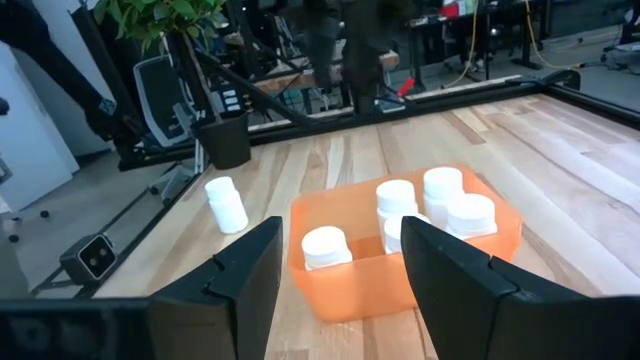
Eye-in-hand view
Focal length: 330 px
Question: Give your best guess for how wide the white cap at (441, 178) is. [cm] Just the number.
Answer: 3.2

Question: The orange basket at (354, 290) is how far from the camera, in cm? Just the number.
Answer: 25.5

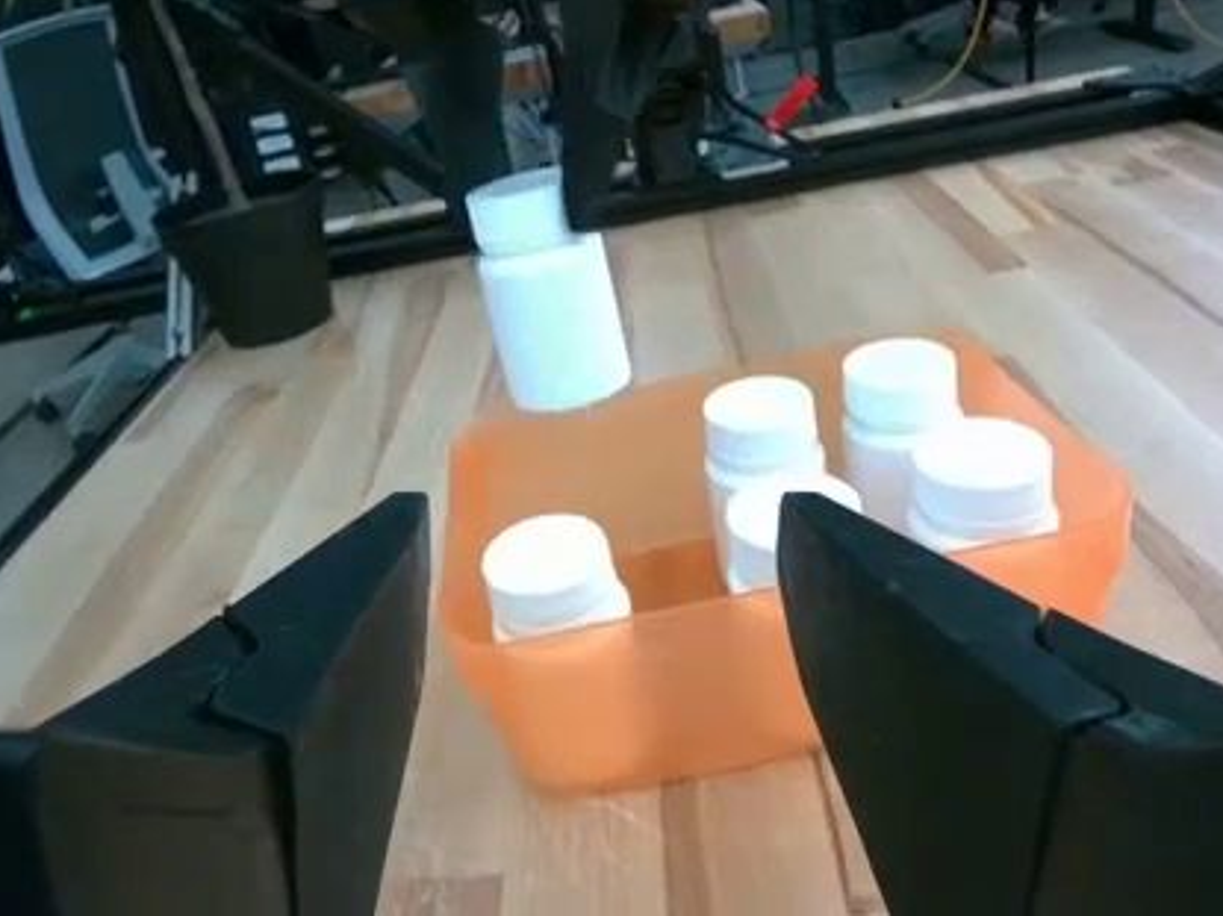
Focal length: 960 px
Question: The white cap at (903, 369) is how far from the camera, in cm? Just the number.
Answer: 28.0

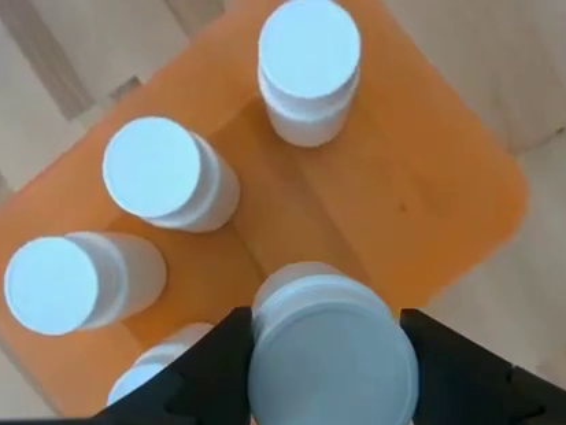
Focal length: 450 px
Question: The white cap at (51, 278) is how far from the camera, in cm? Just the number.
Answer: 15.9

